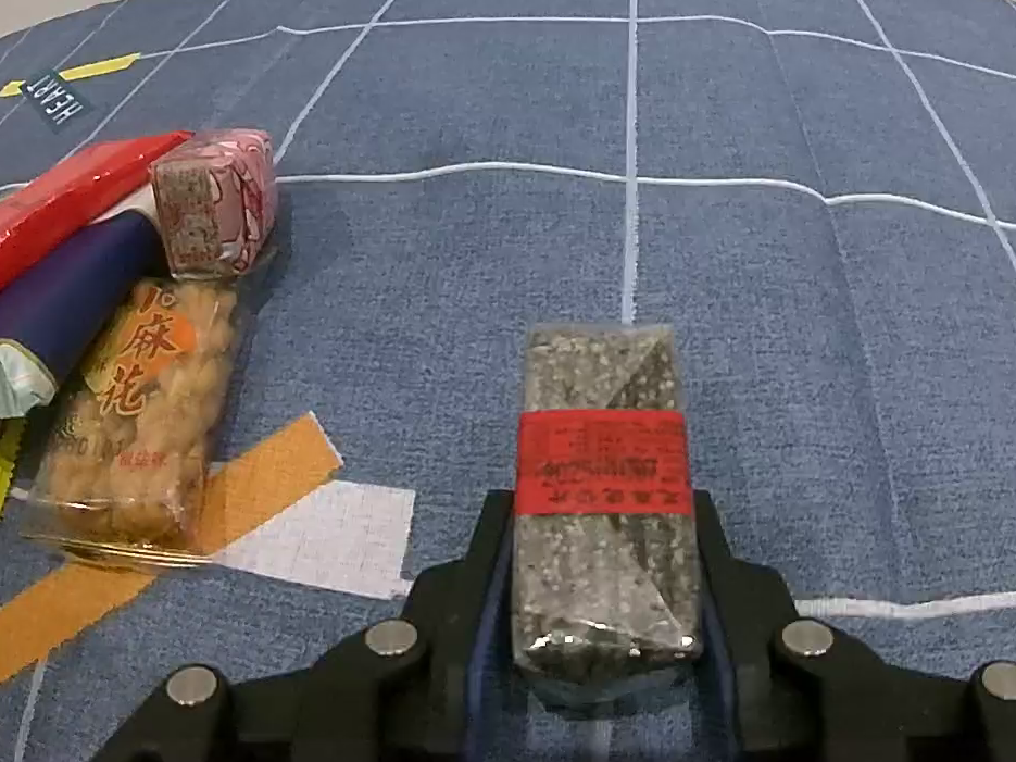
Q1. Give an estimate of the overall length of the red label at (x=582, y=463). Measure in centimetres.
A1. 2.5cm

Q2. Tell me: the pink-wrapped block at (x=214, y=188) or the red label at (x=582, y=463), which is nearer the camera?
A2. the red label

